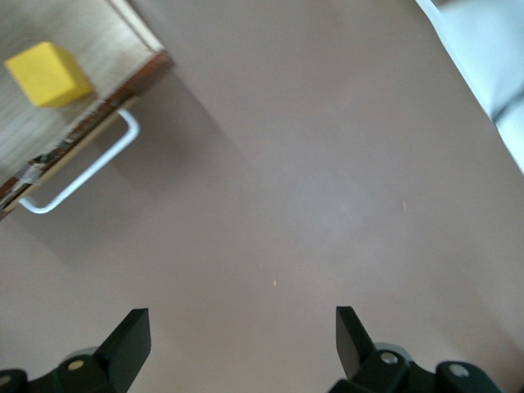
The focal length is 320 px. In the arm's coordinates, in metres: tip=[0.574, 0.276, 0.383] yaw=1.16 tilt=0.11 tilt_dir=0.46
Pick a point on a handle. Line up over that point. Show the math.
Handle: pixel (133, 127)
Where the gripper would land: (236, 191)
Error right in the picture ≈ -0.121 m
Error up in the picture ≈ 0.104 m
Picture right, in the arm's axes = (cos(yaw), sin(yaw)) = (cos(1.16), sin(1.16)) = (0.399, 0.917)
Picture up, in the arm's axes = (-sin(yaw), cos(yaw)) = (-0.917, 0.399)
Move = error right · picture right + error up · picture up = -0.121 · (0.399, 0.917) + 0.104 · (-0.917, 0.399) = (-0.144, -0.069) m
New position = tip + move = (0.574, 0.276) + (-0.144, -0.069) = (0.430, 0.207) m
Length of the move = √((-0.144)² + (-0.069)²) = 0.160 m
Lined up before moving (within 0.02 m)? 0.160 ≥ 0.02, so no
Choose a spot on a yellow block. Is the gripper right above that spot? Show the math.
Yellow block: pixel (46, 71)
Where the gripper would land: (236, 191)
Error right in the picture ≈ -0.197 m
Error up in the picture ≈ 0.162 m
Picture right, in the arm's axes = (cos(yaw), sin(yaw)) = (cos(1.16), sin(1.16)) = (0.399, 0.917)
Picture up, in the arm's axes = (-sin(yaw), cos(yaw)) = (-0.917, 0.399)
Move = error right · picture right + error up · picture up = -0.197 · (0.399, 0.917) + 0.162 · (-0.917, 0.399) = (-0.227, -0.116) m
New position = tip + move = (0.574, 0.276) + (-0.227, -0.116) = (0.347, 0.160) m
Length of the move = √((-0.227)² + (-0.116)²) = 0.255 m
Lined up (within 0.02 m)? 0.255 ≥ 0.02, so no
